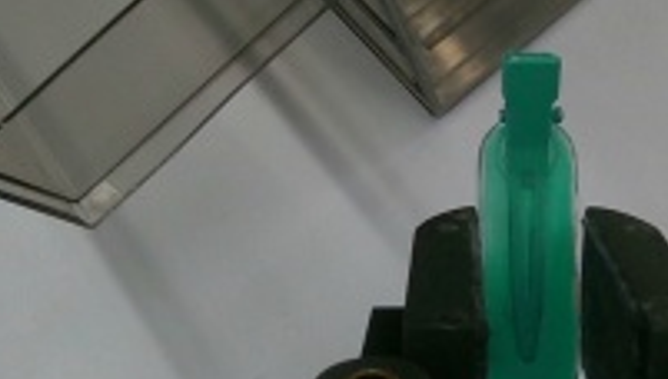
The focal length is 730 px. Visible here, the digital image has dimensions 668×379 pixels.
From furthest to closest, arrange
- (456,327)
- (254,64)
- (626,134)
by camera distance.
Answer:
(626,134)
(254,64)
(456,327)

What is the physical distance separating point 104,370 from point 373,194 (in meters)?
0.09

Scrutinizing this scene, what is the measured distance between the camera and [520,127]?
9.3cm

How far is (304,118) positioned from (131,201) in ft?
0.20

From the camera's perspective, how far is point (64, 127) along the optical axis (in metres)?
0.14

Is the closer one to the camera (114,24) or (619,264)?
(619,264)

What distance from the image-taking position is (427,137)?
21.1cm

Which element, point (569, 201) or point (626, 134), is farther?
point (626, 134)

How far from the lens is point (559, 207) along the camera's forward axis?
3.63 inches

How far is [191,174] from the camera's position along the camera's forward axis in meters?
0.23

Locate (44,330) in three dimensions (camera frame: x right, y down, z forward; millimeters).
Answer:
(-85, 43, 234)

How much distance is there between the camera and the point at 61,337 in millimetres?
232

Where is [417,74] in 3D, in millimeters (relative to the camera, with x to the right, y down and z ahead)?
(22, -30, 191)

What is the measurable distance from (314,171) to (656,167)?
0.324ft

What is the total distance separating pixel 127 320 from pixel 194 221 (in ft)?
0.11

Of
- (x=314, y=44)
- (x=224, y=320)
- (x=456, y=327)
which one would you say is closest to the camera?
(x=456, y=327)

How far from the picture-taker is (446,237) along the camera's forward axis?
0.09 m

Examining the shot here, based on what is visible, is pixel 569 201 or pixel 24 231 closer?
pixel 569 201

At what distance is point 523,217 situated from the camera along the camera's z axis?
9.2 centimetres

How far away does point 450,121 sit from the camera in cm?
21.0

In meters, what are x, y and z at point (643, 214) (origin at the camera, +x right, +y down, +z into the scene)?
(0.082, 0.006, 0.182)

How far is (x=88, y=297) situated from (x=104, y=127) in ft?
0.34

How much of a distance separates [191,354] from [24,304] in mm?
60
